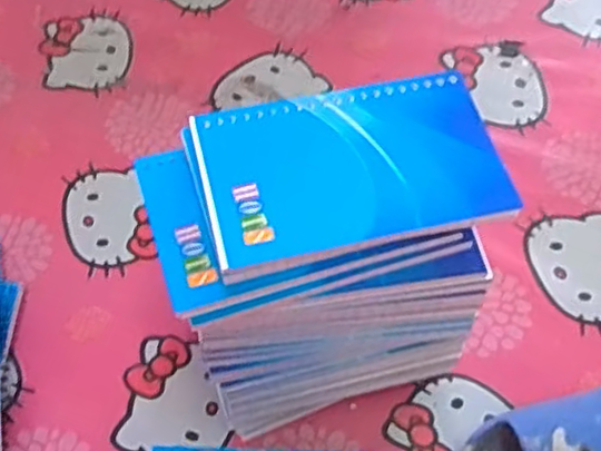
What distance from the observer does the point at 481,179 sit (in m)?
0.342

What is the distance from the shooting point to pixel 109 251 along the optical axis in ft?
1.679

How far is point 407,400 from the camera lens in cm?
46.9

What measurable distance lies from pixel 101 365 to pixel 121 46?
27.1cm

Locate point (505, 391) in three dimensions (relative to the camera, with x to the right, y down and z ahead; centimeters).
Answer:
(12.2, 10.0, 47.3)

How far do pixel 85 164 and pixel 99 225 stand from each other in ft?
0.182

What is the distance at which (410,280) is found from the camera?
34.7 centimetres

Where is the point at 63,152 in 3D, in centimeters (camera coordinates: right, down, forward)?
(-17.7, -5.5, 55.0)

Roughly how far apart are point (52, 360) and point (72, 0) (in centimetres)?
32.0

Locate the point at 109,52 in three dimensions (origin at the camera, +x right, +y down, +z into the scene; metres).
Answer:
(-0.155, -0.139, 0.600)

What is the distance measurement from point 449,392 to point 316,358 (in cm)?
12.4

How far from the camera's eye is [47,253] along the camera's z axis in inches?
20.02

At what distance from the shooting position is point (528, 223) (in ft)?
1.751

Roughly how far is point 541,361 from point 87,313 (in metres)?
0.289

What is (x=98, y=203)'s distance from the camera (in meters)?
0.531

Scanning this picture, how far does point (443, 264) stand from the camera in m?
0.348

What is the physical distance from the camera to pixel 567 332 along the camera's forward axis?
49.6 cm

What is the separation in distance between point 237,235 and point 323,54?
31.9cm
